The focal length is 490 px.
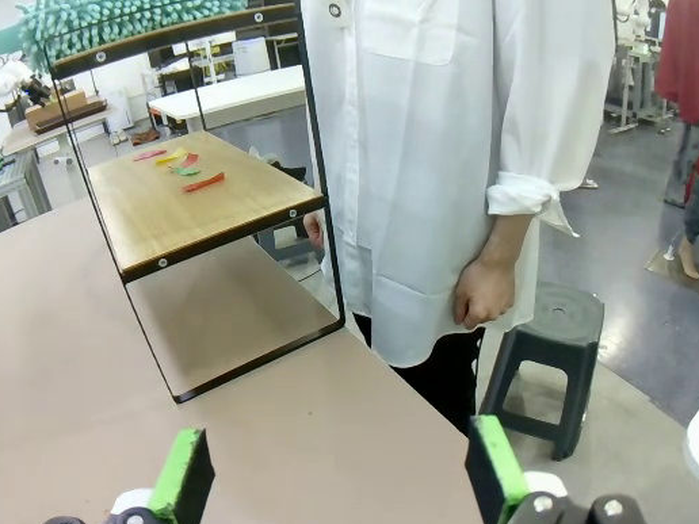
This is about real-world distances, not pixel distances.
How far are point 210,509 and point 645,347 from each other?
1693 mm

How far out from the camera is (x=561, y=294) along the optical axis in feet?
4.20

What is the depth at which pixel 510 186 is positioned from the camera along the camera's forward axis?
574mm

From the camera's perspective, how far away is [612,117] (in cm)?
390.6

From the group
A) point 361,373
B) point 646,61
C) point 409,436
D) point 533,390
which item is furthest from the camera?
point 646,61

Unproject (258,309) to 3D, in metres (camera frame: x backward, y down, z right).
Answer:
(-0.594, 0.058, -0.113)

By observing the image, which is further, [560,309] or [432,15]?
[560,309]

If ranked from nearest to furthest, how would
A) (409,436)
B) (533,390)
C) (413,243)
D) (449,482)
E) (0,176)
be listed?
(449,482), (409,436), (413,243), (533,390), (0,176)

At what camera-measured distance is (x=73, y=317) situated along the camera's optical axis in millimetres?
615

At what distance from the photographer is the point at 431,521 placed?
1.091 ft

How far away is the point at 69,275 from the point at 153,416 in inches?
16.00

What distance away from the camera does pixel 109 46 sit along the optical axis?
30.5 cm

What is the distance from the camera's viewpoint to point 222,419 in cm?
44.2

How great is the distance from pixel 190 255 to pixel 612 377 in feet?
4.96

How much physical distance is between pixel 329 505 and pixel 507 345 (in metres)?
1.02

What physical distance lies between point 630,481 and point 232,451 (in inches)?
47.71

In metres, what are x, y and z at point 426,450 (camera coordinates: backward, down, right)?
(-0.392, 0.160, 0.067)

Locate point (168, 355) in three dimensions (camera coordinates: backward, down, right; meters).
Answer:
(-0.531, 0.107, -0.209)

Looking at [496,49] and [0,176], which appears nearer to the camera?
[496,49]

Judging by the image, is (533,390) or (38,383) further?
(533,390)

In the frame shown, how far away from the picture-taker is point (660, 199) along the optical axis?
2512mm

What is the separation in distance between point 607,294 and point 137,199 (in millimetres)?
1866

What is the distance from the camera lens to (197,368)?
506 millimetres
